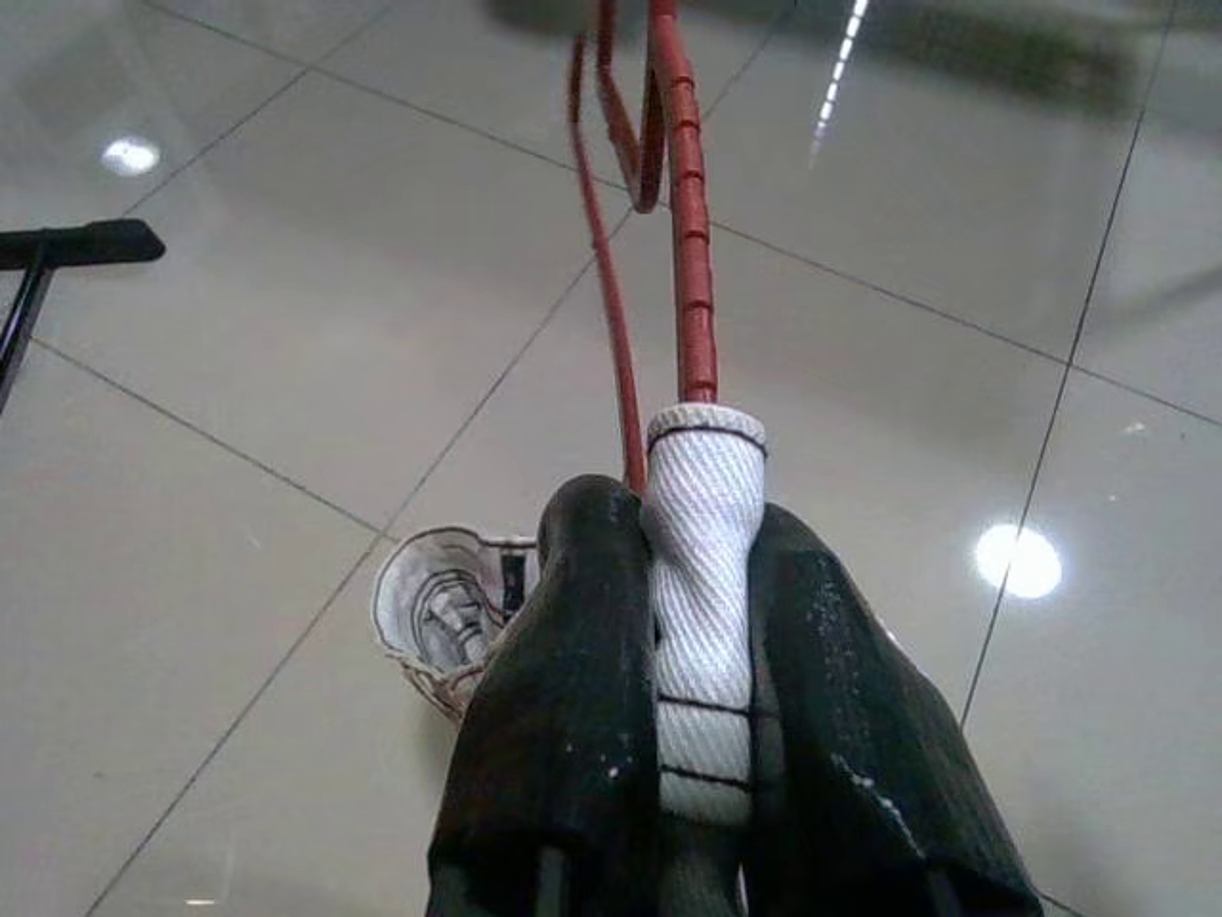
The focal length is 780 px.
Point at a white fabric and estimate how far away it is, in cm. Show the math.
Location: (701, 507)
Edge pixels: (688, 817), (707, 405)
Size in pixels = √((707 - 688)² + (817 - 405)²) = 412 px
Actual size ≈ 3.8 cm
Distance = focal length · actual size / size in pixels = 780 · 3.8 / 412 = 7.2 cm
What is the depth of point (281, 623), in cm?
73.9
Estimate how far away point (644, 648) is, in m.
0.063
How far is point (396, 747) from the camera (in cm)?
68.9
